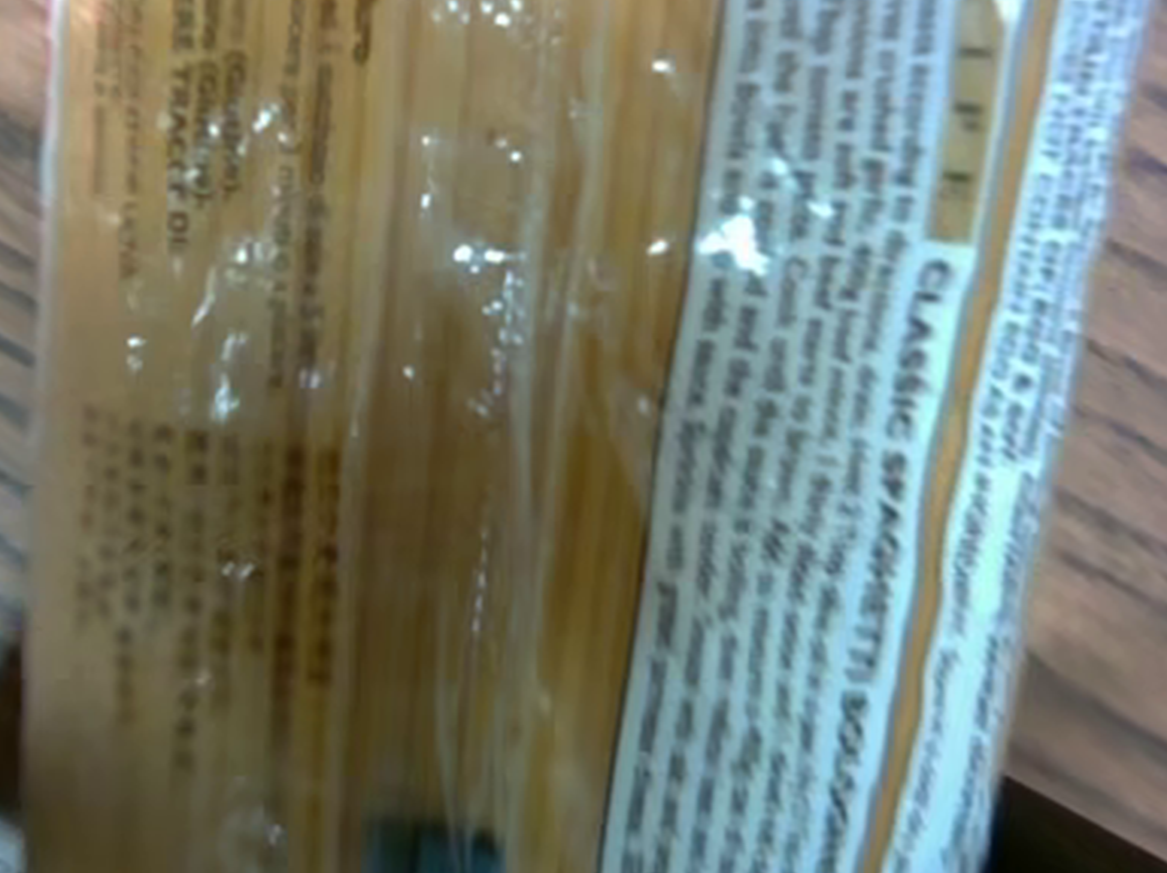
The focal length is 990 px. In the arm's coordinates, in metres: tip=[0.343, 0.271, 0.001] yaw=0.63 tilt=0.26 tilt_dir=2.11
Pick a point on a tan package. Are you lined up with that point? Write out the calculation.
Tan package: at (541, 568)
Spot straight below the gripper: (447, 805)
Gap right in the image ≈ 0.006 m
Gap up in the image ≈ 0.030 m
Image right, in the arm's axes = (cos(yaw), sin(yaw)) = (cos(0.63), sin(0.63)) = (0.808, 0.589)
Image up, in the arm's axes = (-sin(yaw), cos(yaw)) = (-0.589, 0.808)
Move = gap right × image right + gap up × image up = 0.006 × (0.808, 0.589) + 0.030 × (-0.589, 0.808) = (-0.013, 0.028) m
Target = tip + move = (0.343, 0.271) + (-0.013, 0.028) = (0.330, 0.299) m
Distance to move = √((-0.013)² + 0.028²) = 0.031 m
Lined up (within 0.02 m)? 0.031 ≥ 0.02, so no
